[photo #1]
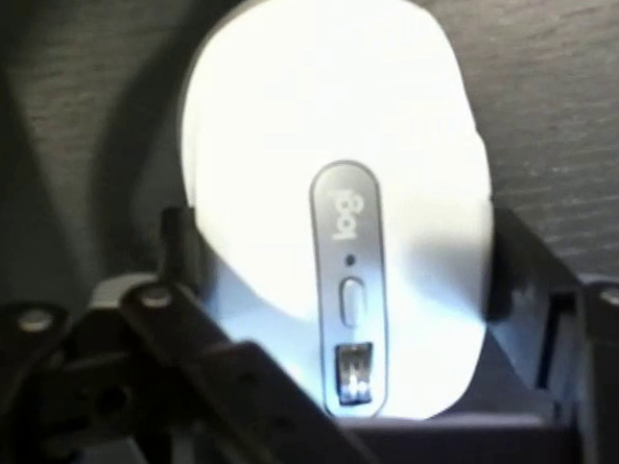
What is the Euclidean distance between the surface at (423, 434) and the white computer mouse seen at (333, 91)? They're about 6.9 centimetres apart.
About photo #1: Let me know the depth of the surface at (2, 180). About 17.3 centimetres.
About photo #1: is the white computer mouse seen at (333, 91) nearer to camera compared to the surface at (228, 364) No
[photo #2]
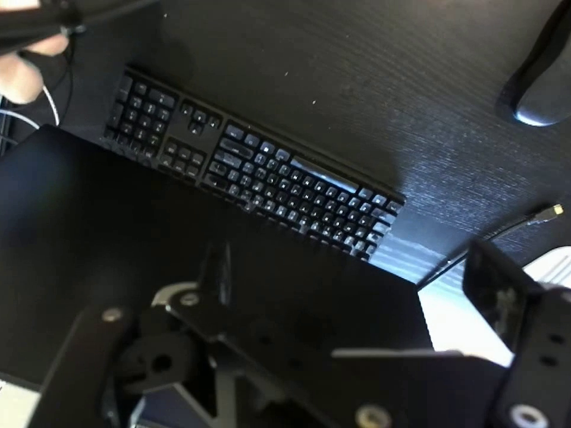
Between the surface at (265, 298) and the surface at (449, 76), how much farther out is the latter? Just about 11.7 centimetres.
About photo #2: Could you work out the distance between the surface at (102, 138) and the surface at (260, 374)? Around 58.9 centimetres.
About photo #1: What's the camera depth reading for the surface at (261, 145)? Estimated at 14.4 centimetres.
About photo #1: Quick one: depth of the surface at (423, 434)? Close to 10.0 centimetres.
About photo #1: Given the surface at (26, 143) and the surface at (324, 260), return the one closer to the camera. The surface at (324, 260) is closer to the camera.
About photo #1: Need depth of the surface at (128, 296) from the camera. It's roughly 12.3 centimetres from the lens.
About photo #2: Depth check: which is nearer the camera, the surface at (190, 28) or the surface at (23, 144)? The surface at (23, 144), it seems.
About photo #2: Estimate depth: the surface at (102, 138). It's 59.9 centimetres away.
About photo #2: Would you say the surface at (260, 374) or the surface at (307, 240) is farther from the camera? The surface at (307, 240) sits farther back.
